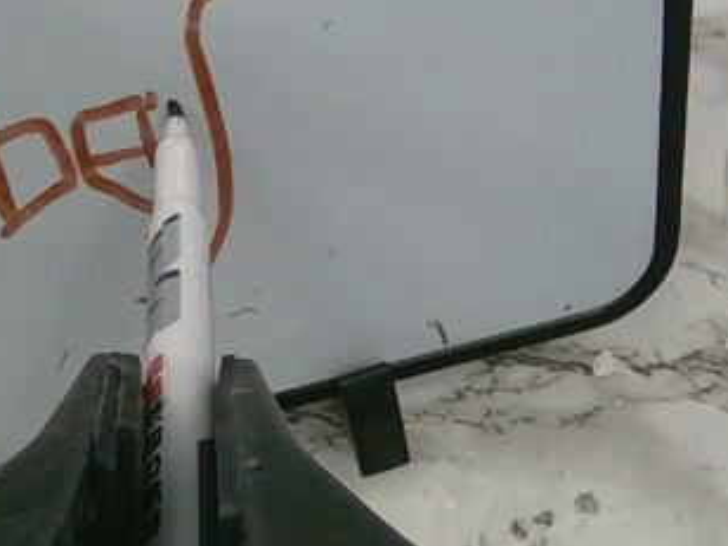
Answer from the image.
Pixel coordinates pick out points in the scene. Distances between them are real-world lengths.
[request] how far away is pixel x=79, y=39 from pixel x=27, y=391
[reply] 8.6 centimetres
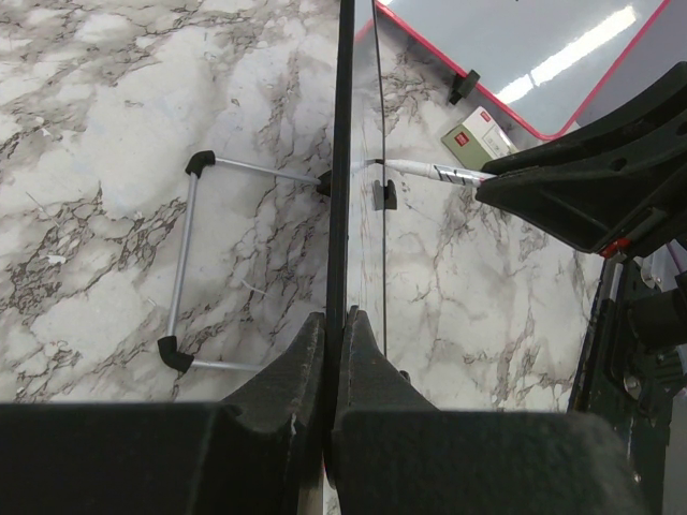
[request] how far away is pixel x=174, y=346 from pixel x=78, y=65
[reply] 20.5 centimetres
